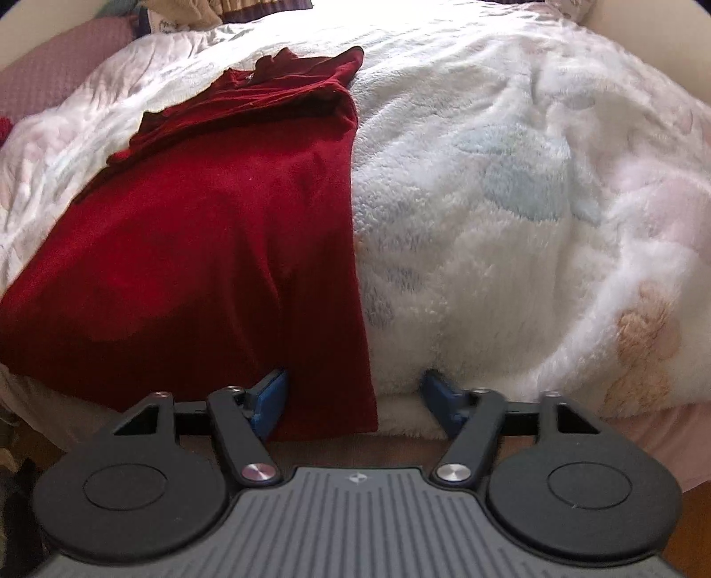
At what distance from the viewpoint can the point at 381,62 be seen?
1.251 feet

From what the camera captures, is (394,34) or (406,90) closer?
(406,90)

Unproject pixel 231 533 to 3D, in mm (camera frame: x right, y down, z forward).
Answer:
(-19, 37, 41)

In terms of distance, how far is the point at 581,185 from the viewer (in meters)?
0.179

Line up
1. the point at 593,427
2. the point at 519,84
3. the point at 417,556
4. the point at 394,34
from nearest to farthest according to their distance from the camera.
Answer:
the point at 417,556, the point at 593,427, the point at 519,84, the point at 394,34

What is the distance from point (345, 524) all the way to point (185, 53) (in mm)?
1535

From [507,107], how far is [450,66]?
0.146 metres

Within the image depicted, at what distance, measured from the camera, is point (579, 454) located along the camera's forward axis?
0.175ft

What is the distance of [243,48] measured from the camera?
2.230ft

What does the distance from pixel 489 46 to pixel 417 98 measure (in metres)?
0.302

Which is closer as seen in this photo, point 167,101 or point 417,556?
point 417,556

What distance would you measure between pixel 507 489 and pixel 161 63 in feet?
4.828

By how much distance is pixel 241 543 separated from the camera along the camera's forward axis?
3.9 centimetres

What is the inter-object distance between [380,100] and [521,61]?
27.7cm

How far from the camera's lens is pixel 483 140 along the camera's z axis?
19.9cm

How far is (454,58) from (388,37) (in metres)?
0.233

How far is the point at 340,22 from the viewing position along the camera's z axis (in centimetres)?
68.8

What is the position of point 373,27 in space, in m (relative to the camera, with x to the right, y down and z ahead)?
(0.050, -0.638, 0.579)

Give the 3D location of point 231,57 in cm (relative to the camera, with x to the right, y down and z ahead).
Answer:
(-30.1, -61.0, 62.7)

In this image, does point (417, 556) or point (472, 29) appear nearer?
point (417, 556)

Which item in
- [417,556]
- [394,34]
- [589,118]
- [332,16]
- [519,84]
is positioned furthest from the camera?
[332,16]

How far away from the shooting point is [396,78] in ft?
1.042

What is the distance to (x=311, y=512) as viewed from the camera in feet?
0.157
